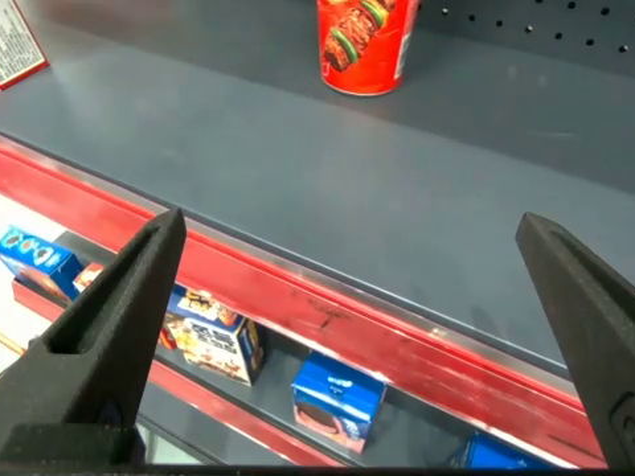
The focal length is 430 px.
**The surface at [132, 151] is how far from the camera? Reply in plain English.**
About 29.5 centimetres.

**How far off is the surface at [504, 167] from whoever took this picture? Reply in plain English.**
Close to 28.0 centimetres.

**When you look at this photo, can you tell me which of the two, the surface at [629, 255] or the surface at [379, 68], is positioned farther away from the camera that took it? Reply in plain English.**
The surface at [379, 68], I'd say.

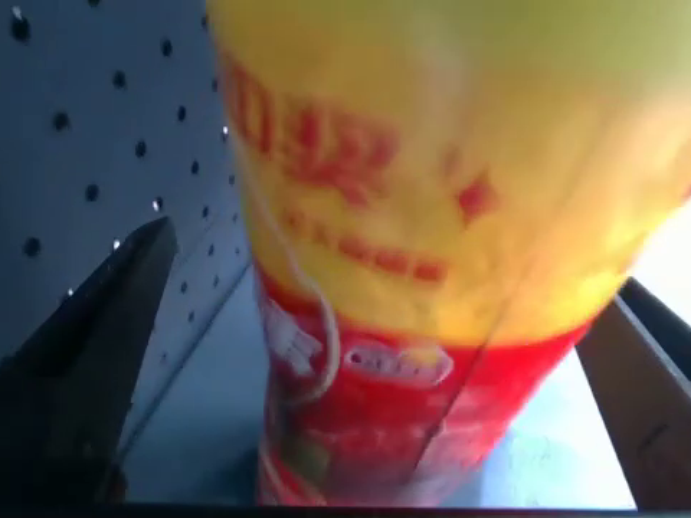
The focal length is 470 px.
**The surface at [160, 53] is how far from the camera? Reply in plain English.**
About 15.0 centimetres.

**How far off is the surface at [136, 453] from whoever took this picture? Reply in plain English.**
Close to 19.7 centimetres.

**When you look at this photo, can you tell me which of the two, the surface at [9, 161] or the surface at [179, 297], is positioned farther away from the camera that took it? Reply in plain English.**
The surface at [179, 297], I'd say.

